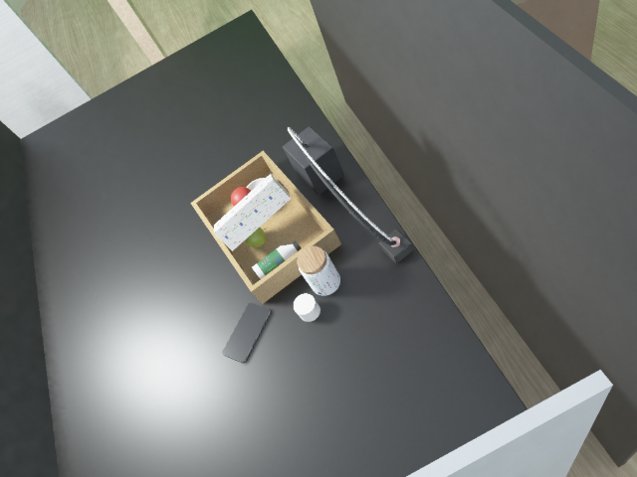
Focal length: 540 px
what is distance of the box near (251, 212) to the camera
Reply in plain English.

Roughly 1.40 m.

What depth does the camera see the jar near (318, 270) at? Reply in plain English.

1.27 m from the camera.

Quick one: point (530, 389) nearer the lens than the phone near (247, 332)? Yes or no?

no

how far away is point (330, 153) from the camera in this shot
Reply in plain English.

About 1.46 m.

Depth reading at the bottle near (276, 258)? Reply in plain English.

Close to 1.41 m.

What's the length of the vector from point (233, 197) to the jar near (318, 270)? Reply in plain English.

Best guess: 0.38 m.

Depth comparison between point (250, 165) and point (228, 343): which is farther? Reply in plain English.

Looks like point (250, 165).

